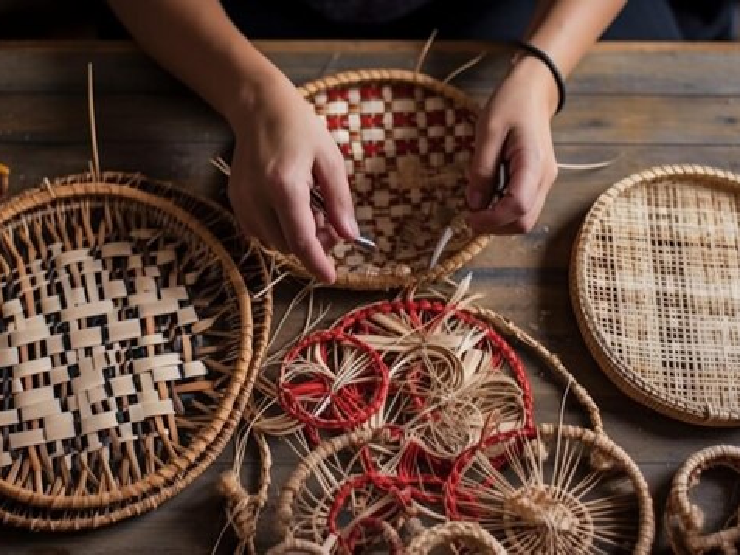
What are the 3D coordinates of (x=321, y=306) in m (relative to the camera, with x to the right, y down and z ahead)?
(-0.05, 0.03, 1.02)

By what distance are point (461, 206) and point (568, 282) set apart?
0.15 metres

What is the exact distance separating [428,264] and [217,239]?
24 centimetres

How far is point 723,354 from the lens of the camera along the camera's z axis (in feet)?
3.25

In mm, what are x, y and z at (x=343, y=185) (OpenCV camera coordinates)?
(-27, -95, 936)

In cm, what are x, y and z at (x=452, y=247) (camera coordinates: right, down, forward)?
(9, -3, 102)

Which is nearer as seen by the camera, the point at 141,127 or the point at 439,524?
the point at 439,524

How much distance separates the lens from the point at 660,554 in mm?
924

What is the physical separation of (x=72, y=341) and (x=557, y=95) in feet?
2.01

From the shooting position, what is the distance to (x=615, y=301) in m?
1.01

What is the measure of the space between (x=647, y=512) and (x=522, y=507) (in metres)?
0.13

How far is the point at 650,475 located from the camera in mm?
958

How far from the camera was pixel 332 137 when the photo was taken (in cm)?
104

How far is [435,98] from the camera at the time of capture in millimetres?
1089

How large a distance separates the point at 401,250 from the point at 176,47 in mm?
352

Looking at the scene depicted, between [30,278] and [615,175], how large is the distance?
0.69 meters

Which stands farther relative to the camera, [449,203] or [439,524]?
[449,203]

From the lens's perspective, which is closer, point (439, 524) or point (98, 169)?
point (439, 524)

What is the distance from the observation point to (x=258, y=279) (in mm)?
1016

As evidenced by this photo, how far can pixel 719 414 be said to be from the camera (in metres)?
0.95

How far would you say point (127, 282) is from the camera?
1.01 m
